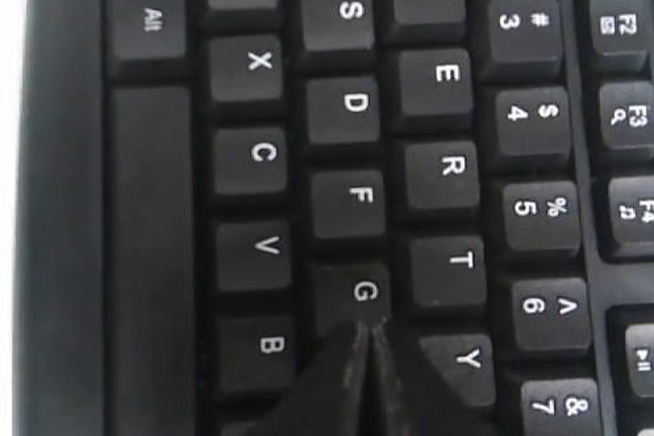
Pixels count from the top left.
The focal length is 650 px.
From the hand camera's perspective, the keyboard @ column 292, row 135 is offset from the gripper centerline by 4.4 cm up.
The off-center distance of the keyboard @ column 292, row 135 from the gripper centerline is 1.5 cm to the left.
The remaining forward travel before the fingers are even with the keyboard @ column 292, row 135 is 3.0 cm.
